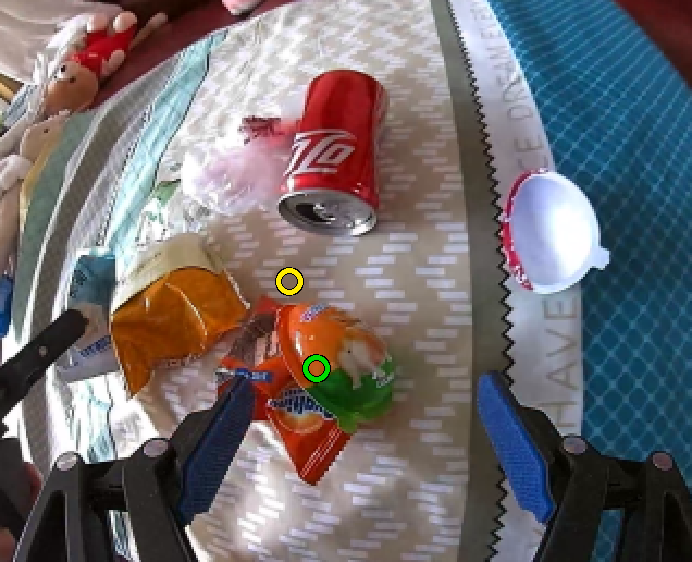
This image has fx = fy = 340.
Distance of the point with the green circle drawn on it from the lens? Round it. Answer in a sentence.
Its depth is about 5 inches.
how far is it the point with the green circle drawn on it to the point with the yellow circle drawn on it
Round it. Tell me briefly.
About 3 inches, straight-line.
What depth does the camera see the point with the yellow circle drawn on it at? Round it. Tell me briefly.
Roughly 8 inches.
